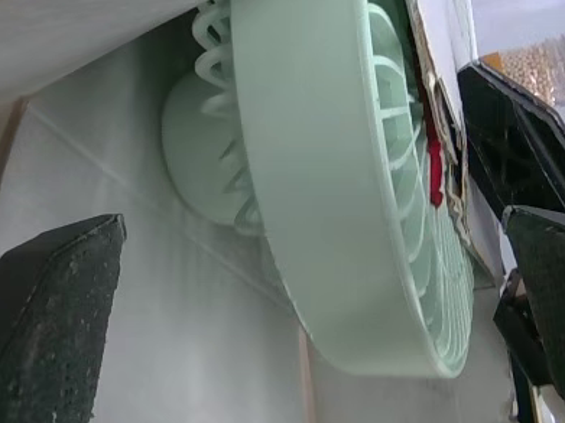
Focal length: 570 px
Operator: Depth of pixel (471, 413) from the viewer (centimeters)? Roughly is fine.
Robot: around 20 centimeters
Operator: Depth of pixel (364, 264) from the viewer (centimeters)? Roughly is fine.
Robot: around 9 centimeters
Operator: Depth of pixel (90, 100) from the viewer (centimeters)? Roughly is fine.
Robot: around 14 centimeters
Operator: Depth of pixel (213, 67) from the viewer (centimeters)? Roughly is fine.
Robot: around 10 centimeters
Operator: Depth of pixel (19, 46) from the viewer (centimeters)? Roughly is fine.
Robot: around 7 centimeters
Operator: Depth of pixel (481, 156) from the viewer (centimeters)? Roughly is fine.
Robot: around 18 centimeters
